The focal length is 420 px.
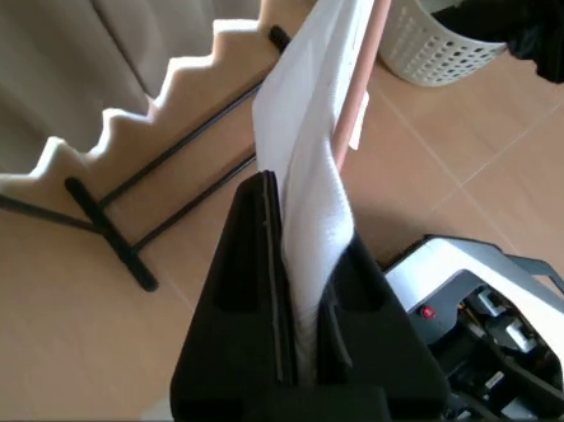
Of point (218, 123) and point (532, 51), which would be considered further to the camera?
point (218, 123)

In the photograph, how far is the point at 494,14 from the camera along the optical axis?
1.09 m

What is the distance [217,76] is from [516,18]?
0.80m

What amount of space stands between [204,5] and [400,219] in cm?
80.6

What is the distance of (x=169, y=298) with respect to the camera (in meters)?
1.17

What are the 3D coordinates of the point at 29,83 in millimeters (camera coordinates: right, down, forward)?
(-526, -267, 824)

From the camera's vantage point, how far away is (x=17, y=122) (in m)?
0.94

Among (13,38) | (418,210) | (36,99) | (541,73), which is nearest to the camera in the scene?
(13,38)

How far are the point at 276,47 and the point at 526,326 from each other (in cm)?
101.6

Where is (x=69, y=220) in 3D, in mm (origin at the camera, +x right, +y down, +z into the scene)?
(-459, 20, 865)

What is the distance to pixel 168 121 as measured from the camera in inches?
48.92

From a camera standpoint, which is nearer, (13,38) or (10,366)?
(13,38)

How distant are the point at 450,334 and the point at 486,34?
0.76 m

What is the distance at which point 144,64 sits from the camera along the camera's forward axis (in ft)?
3.48

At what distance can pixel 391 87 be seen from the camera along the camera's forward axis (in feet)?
4.29

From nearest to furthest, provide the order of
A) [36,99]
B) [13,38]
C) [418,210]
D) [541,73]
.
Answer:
[13,38], [36,99], [541,73], [418,210]

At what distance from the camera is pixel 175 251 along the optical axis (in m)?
1.19

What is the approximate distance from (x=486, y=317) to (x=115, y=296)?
3.188 feet

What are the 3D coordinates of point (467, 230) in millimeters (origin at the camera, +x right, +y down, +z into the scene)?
(538, 57, 1255)

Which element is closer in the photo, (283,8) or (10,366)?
(10,366)

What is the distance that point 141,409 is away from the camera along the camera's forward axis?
111.9cm

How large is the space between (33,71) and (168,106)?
18.74 inches

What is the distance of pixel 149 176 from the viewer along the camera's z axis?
1209mm
